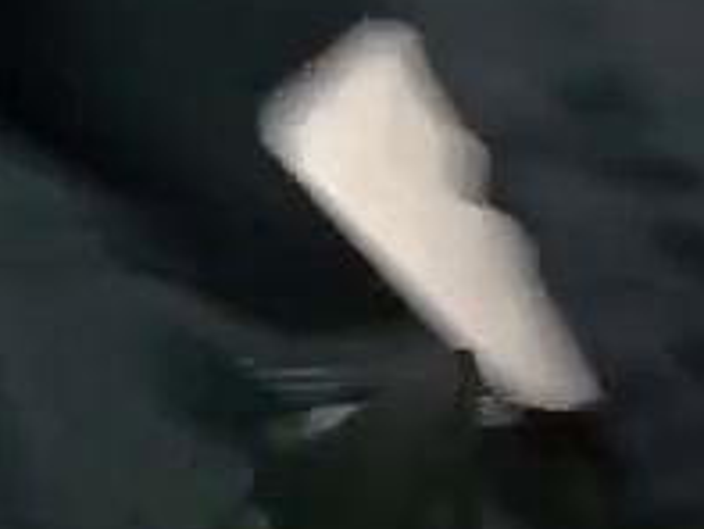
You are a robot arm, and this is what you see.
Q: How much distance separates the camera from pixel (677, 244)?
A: 5.8 inches
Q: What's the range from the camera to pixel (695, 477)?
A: 5.7 inches
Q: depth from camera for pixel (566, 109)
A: 6.0 inches
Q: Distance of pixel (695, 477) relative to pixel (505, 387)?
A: 1.1 inches
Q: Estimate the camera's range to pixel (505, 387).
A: 6.1 inches
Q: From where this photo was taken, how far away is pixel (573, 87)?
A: 6.0 inches
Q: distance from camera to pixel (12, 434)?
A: 6.5 inches
